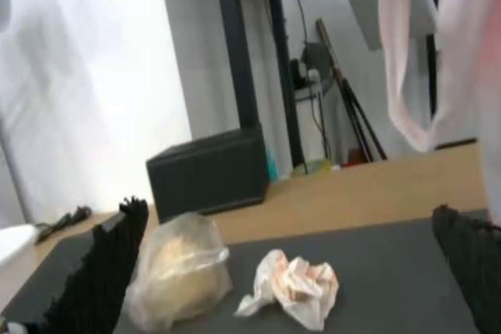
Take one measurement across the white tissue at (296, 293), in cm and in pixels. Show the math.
True size ~ 7.5 cm
Endpoints: (254, 281), (334, 304)
Size in pixels = sqrt((334 - 254)**2 + (304 - 281)**2) = 83 px
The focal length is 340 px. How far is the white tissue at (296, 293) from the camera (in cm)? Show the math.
Distance = focal length * true size / size in pixels = 340 * 7.5 / 83 = 30.7 cm
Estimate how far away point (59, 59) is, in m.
0.806
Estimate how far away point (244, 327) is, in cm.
30.3
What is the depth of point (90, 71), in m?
0.793
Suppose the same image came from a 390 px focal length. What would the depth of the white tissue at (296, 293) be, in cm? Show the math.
Distance = focal length * true size / size in pixels = 390 * 7.5 / 83 = 35.2 cm
